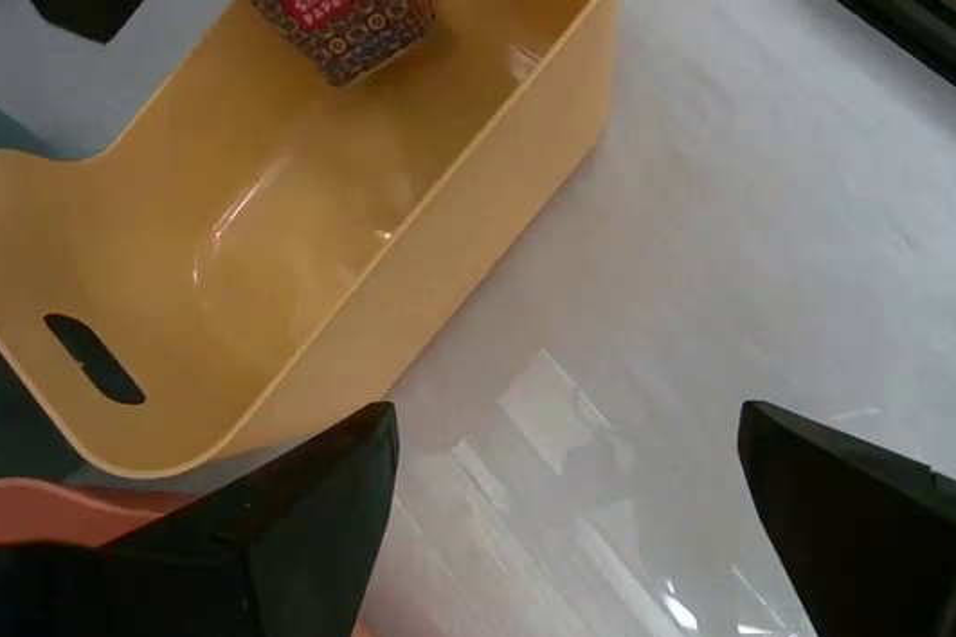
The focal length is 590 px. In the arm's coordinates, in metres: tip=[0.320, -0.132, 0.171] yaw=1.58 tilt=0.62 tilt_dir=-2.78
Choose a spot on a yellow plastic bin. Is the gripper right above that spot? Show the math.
Yellow plastic bin: pixel (263, 249)
Where the gripper would land: (631, 443)
Gap right in the picture: about -0.206 m
Gap up in the picture: about 0.112 m
Picture right, in the arm's axes = (cos(yaw), sin(yaw)) = (cos(1.58), sin(1.58)) = (-0.009, 1.000)
Picture up, in the arm's axes = (-sin(yaw), cos(yaw)) = (-1.000, -0.009)
Move = gap right * picture right + gap up * picture up = -0.206 * (-0.009, 1.000) + 0.112 * (-1.000, -0.009) = (-0.110, -0.207) m
New position = tip + move = (0.320, -0.132) + (-0.110, -0.207) = (0.210, -0.339) m
Distance to move = sqrt((-0.110)^2 + (-0.207)^2) = 0.234 m
Lined up (within 0.02 m)? 0.234 >= 0.02, so no
